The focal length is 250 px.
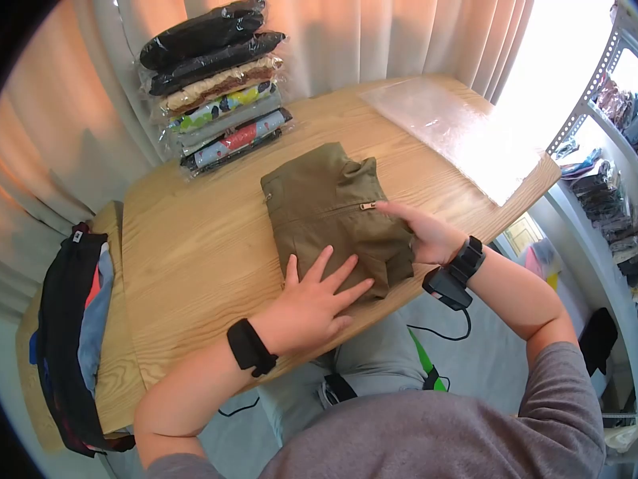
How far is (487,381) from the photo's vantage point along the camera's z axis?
82.4 cm

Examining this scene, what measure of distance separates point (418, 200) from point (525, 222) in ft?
3.778

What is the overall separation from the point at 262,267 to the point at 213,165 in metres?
0.272

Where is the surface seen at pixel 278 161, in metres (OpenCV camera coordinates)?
(-0.087, -0.164, 0.492)

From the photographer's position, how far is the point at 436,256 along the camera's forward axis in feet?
0.995

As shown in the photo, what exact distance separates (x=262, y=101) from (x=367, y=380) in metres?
0.586

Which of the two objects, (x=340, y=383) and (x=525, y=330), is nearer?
(x=525, y=330)

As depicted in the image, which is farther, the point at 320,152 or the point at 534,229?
the point at 534,229

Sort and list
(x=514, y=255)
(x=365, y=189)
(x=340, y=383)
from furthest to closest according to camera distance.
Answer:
(x=514, y=255) > (x=340, y=383) > (x=365, y=189)

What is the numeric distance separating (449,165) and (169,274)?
613mm

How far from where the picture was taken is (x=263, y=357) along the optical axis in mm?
229

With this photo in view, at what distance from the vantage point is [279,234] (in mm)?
374

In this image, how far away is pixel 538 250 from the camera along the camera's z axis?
3.008 ft

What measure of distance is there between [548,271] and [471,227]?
1.067 metres

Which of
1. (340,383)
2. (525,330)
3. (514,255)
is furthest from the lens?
(514,255)

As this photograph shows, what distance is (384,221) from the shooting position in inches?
13.51

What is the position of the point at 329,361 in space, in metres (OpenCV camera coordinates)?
(0.021, 0.299, 0.551)

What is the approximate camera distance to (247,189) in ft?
1.519

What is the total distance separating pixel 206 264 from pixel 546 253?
1.491 meters

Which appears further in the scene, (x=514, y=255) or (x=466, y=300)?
(x=514, y=255)

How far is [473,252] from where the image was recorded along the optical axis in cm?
26.5

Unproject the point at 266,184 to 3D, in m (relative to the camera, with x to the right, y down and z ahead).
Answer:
(-0.092, -0.097, 0.417)

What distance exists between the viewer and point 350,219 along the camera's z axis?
14.00 inches
